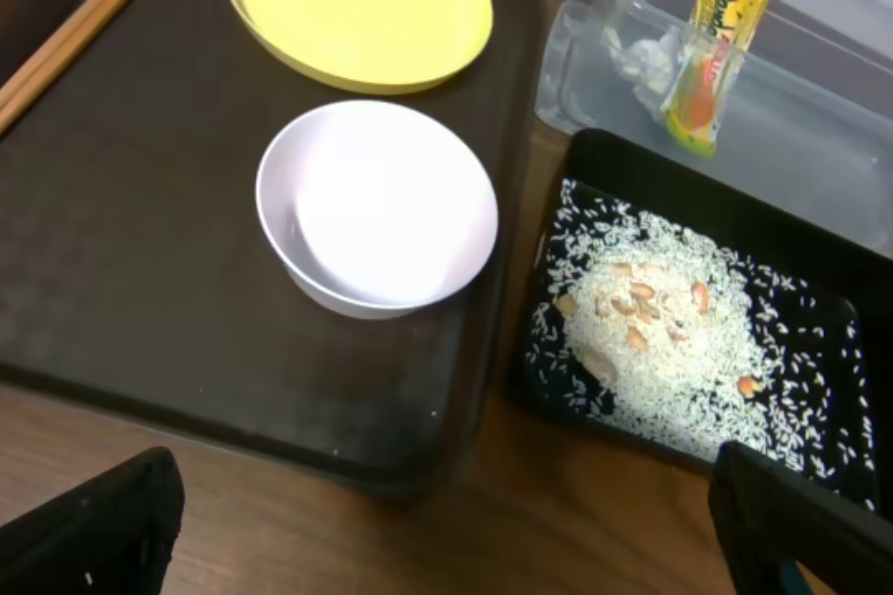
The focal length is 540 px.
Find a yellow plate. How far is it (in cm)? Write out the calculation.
Location: (376, 47)
Endpoints: (267, 47), (483, 47)
Apparent span = 483 − 267 = 216 px
Actual span ≈ 14.5 cm
Distance = focal length × actual span / apparent span = 540 × 14.5 / 216 = 36.2 cm
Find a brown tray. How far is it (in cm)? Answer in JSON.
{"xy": [103, 290], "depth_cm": 25.8}
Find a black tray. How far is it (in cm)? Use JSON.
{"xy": [872, 296], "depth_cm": 37.4}
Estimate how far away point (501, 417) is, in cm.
28.8
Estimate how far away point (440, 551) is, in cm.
25.3
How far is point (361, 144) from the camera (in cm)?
29.5
